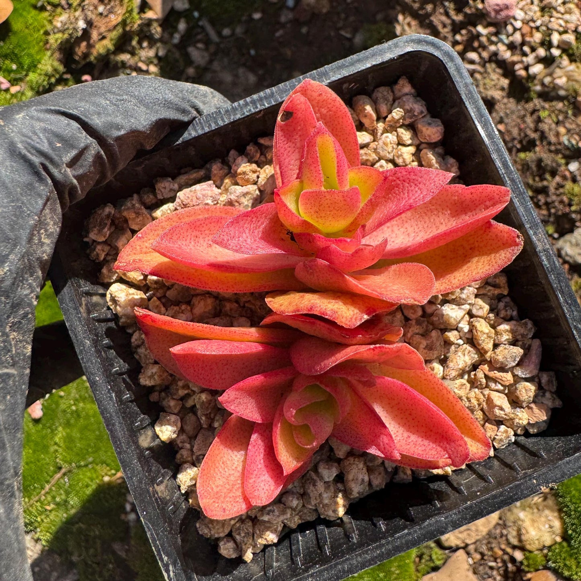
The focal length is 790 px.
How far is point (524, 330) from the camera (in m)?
0.16
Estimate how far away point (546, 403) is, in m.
0.16
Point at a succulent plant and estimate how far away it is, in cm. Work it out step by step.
Pixel: (323, 306)
Endpoints: (243, 512), (348, 111)
Apparent span = √((348 - 243)² + (512 - 111)²) = 415 px
True span ≈ 7.3 cm
Depth = focal length · true span / apparent span = 790 · 7.3 / 415 = 13.9 cm
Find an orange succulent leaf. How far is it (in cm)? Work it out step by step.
Pixel: (189, 274)
Endpoints: (129, 242), (304, 286)
Apparent span = √((304 - 129)² + (286 - 242)²) = 180 px
True span ≈ 3.3 cm
Depth = focal length · true span / apparent span = 790 · 3.3 / 180 = 14.5 cm
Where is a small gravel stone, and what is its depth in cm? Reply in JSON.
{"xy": [198, 196], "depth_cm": 16.2}
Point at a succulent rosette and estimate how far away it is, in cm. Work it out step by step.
Pixel: (333, 227)
Endpoints: (129, 241), (513, 230)
Apparent span = √((513 - 129)² + (241 - 230)²) = 384 px
True span ≈ 6.7 cm
Depth = focal length · true span / apparent span = 790 · 6.7 / 384 = 13.8 cm
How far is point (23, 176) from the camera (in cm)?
13.9
